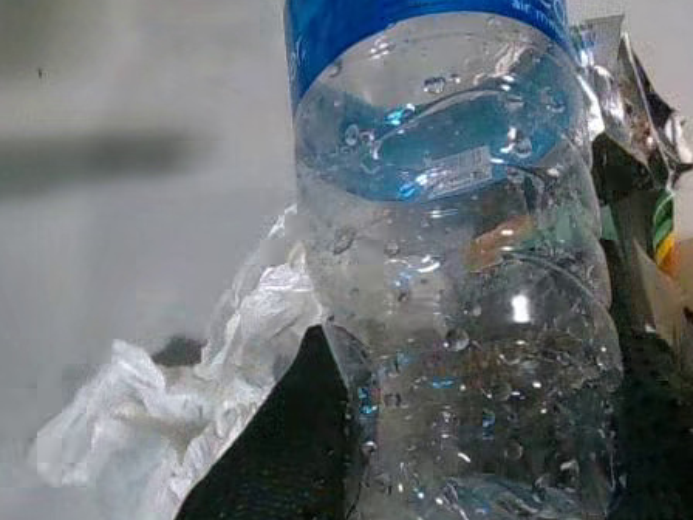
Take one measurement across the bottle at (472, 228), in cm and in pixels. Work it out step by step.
Actual size ≈ 4.7 cm
Edges: (306, 252), (597, 211)
Size in pixels = √((597 − 306)² + (252 − 211)²) = 294 px
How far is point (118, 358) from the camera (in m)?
0.133
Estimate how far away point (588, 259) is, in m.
0.091
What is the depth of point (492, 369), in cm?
8.2
